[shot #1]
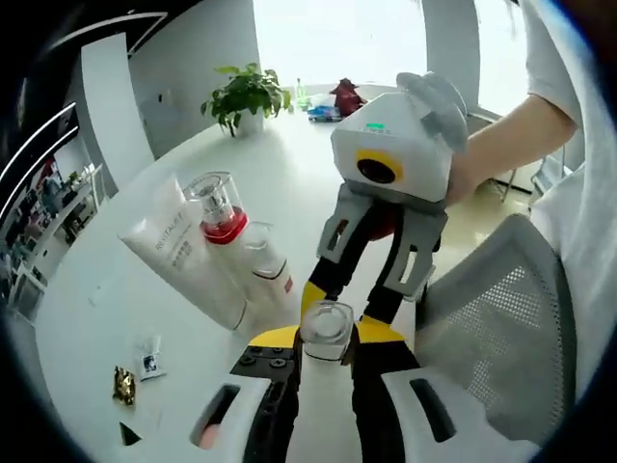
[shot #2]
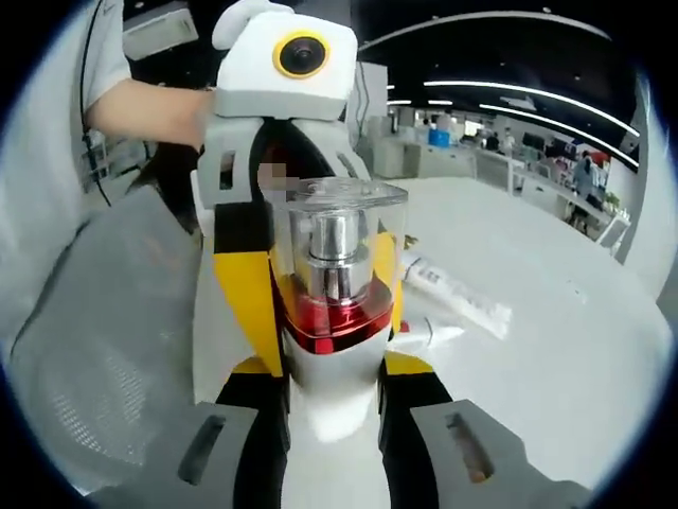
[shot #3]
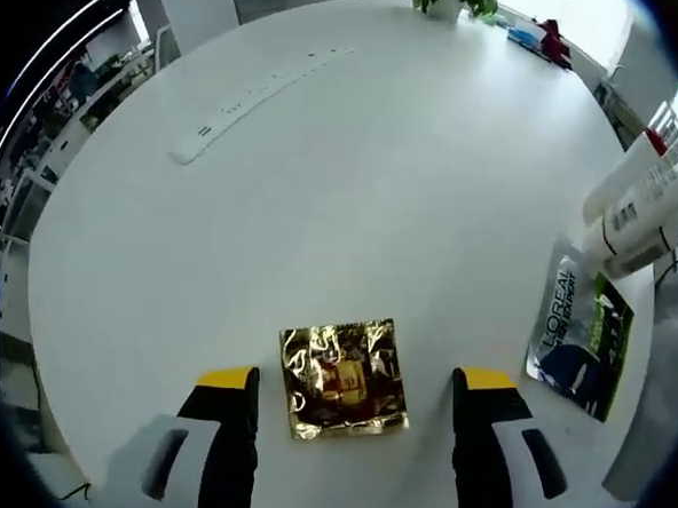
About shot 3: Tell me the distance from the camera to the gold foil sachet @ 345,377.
116 mm
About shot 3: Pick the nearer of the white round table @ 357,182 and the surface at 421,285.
the surface at 421,285
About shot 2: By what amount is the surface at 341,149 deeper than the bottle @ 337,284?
57 mm
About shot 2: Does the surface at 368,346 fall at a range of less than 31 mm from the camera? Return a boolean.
false
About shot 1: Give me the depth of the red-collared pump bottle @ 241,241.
161 mm
